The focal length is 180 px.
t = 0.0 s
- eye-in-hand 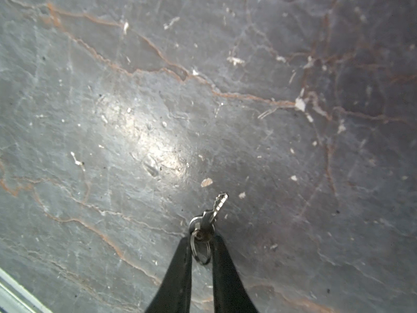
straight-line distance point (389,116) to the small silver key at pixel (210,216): 8.9 cm
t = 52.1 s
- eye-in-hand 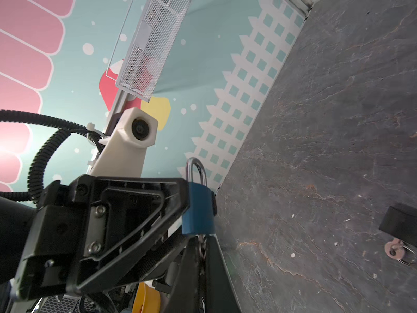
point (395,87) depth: 25.5 cm
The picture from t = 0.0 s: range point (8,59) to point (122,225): 10.3 cm
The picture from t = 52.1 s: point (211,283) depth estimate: 6.5 cm
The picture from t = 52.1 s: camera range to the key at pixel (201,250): 8.4 cm
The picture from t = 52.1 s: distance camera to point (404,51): 26.0 cm
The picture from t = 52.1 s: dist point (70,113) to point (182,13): 44.6 cm
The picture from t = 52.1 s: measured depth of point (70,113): 53.7 cm
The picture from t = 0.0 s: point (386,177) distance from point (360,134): 2.2 cm
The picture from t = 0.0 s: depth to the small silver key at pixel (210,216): 9.6 cm
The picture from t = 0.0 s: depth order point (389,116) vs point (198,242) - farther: point (198,242)
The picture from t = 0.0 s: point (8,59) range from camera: 8.6 cm
